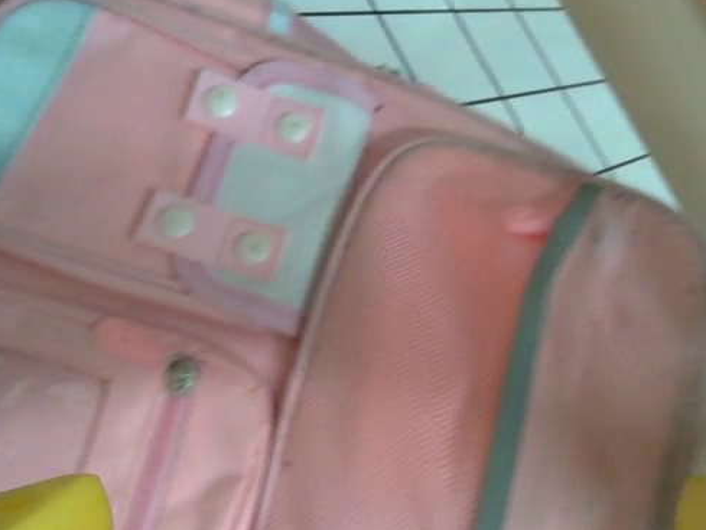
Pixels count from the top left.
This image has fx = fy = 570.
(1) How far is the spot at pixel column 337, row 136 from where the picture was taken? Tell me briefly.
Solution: Roughly 26.9 centimetres from the viewpoint.
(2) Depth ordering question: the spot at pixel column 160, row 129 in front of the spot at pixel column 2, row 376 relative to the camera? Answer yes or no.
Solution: no
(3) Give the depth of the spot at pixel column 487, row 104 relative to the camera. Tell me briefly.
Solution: Estimated at 52.9 centimetres.
